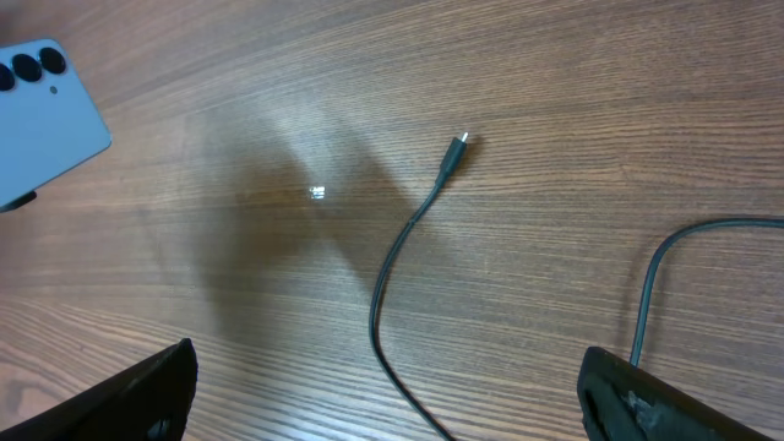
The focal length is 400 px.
How far ahead of the fingertips, along the gripper's axis, is the phone at (x=55, y=134)? Measure in inches. Tell me briefly.
Still 6.2 inches.
The phone at (x=55, y=134) - right of the hand or not? (yes/no)
No.
